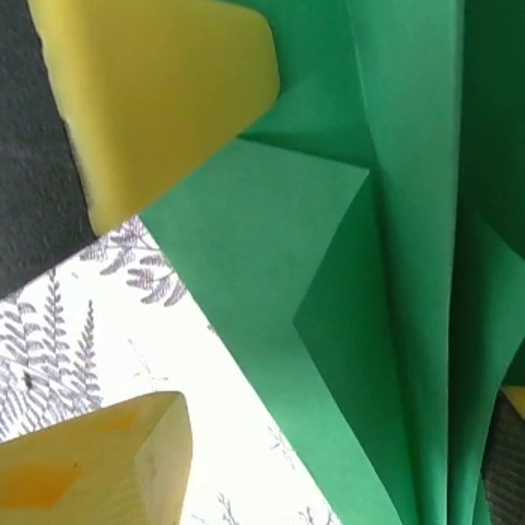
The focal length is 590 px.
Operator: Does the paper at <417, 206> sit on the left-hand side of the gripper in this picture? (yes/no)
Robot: no
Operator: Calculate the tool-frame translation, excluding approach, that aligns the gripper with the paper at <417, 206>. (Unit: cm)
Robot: 1.2cm right / 3.2cm up
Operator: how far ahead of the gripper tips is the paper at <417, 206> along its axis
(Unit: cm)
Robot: about 0.9cm
